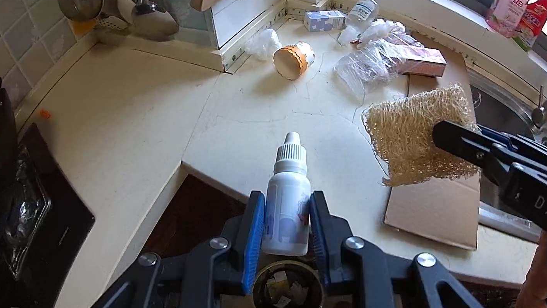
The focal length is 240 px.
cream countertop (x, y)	138,106
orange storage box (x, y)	not in frame
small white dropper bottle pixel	288,199
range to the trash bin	80.7 cm
